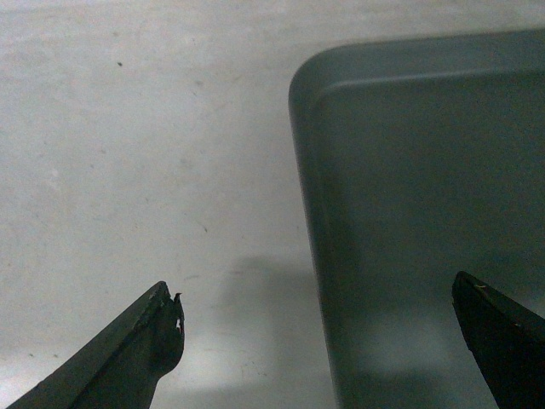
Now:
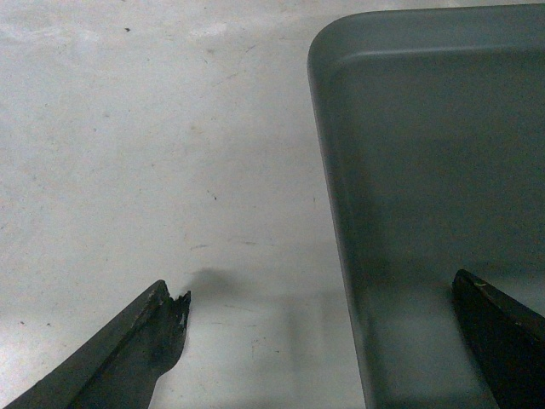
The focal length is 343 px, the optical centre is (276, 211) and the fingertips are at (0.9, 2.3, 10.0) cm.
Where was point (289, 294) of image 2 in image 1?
[275, 320]
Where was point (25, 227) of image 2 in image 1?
[31, 264]
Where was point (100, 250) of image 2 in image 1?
[100, 283]
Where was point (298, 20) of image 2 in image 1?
[282, 49]
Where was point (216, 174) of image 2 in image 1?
[206, 206]
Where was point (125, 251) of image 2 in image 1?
[124, 284]
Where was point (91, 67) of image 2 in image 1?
[87, 103]
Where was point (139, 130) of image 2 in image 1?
[133, 165]
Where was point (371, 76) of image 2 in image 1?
[350, 104]
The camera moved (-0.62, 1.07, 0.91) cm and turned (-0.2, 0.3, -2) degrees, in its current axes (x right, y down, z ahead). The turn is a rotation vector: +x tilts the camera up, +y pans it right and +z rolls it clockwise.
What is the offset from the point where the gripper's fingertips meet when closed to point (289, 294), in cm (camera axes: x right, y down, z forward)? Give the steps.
Same point in image 1: (275, 320)
Lens distortion: small
With the camera's turn undone = (275, 320) rotated by (0.2, -0.3, 2) degrees = (269, 319)
Parallax in y = 319 − 294 = 25 px
Pixels from centre = 319 − 211 = 108 px
Depth = (focal length × move down − pixels from centre × move ahead) ÷ parallax = (343 × 1.07 − 108 × 0.91) ÷ 25 = (367.01 − 98.28) ÷ 25 = 268.73 ÷ 25 = 10.7 cm
Right of the camera = (x − centre x) × depth ÷ focal length = (289 − 276) × 10.7 ÷ 343 = 0.4 cm
Down from the camera = (y − centre y) × depth ÷ focal length = (294 − 211) × 10.7 ÷ 343 = 2.6 cm
Offset = (right, down, depth) − fingertips = (0.4, 2.6, 10.7) − (0.9, 2.3, 10.0) = (-0.5, 0.3, 0.7) cm
Is that point where the fingertips would close? yes
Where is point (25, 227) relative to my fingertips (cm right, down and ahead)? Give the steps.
Same point in image 1: (31, 264)
Lens distortion: small
With the camera's turn undone = (31, 264) rotated by (0.2, -0.3, 2) degrees = (27, 254)
Parallax in y = 254 − 227 = 27 px
Pixels from centre = 254 − 211 = 43 px
Depth = (focal length × move down − pixels from centre × move ahead) ÷ parallax = (343 × 1.07 − 43 × 0.91) ÷ 27 = (367.01 − 39.13) ÷ 27 = 327.88 ÷ 27 = 12.1 cm
Right of the camera = (x − centre x) × depth ÷ focal length = (25 − 276) × 12.1 ÷ 343 = -8.9 cm
Down from the camera = (y − centre y) × depth ÷ focal length = (227 − 211) × 12.1 ÷ 343 = 0.6 cm
Offset = (right, down, depth) − fingertips = (-8.9, 0.6, 12.1) − (0.9, 2.3, 10.0) = (-9.8, -1.7, 2.1) cm
Is that point where the fingertips would close? no
